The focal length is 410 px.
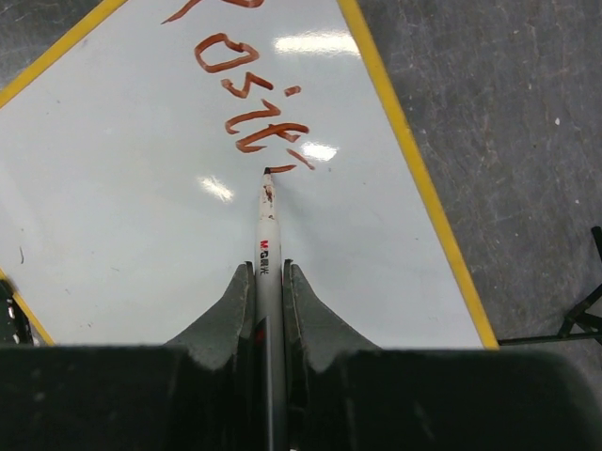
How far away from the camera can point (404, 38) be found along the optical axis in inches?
15.45

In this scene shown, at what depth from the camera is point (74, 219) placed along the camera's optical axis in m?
0.227

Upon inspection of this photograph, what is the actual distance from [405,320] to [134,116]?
0.163 m

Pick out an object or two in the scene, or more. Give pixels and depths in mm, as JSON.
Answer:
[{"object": "white marker", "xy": [267, 221], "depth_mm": 158}, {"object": "whiteboard", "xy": [115, 236], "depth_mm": 225}]

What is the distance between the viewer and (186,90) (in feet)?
0.585

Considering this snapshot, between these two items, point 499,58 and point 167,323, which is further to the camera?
point 499,58

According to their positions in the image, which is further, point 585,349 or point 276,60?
point 585,349

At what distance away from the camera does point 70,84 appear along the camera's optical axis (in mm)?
191

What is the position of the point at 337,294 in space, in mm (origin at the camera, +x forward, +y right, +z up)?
(201, 18, -34)

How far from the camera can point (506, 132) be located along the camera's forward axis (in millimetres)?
446

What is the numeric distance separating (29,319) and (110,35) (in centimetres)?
23.5

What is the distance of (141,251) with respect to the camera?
22.4cm

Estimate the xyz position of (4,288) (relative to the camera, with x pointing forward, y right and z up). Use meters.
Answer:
(0.263, -0.202, -0.043)

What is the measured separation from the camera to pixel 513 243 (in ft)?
1.518

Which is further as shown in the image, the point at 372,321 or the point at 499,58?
the point at 499,58

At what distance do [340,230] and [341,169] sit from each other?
2.9 centimetres

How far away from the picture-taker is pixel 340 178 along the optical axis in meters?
0.177

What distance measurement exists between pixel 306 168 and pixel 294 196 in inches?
0.58
